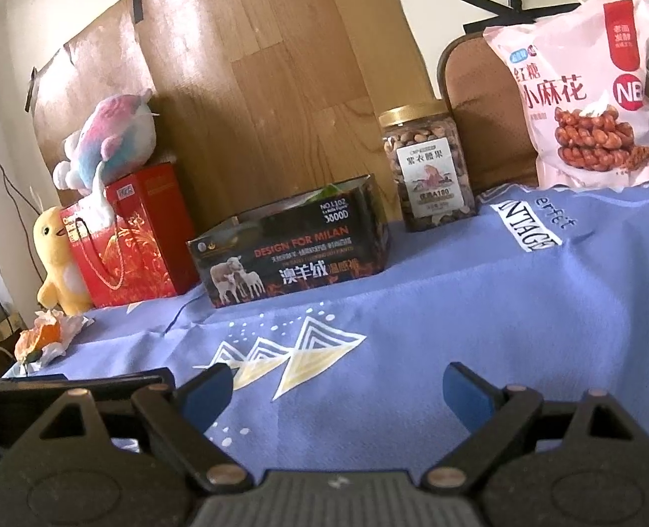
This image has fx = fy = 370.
What's the camera's distance to the pink snack bag? 306 millimetres
Find the distance between pixel [455, 1] and the camera. 409 millimetres
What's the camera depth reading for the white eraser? white eraser not visible
Find the depth of pixel [312, 139]. 532 millimetres
Locate a black open-top box and estimate the distance from the camera (millimetres). [290, 256], 370 millimetres
